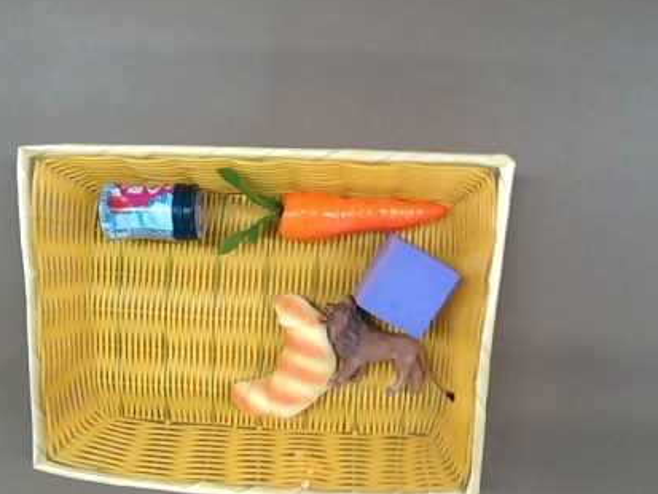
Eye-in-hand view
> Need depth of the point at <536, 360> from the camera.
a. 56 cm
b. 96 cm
a. 56 cm
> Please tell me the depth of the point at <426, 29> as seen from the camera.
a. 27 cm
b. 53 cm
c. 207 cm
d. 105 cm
b. 53 cm
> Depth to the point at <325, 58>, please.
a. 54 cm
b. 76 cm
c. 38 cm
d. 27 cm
a. 54 cm
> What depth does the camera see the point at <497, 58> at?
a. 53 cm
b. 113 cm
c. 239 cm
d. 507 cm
a. 53 cm
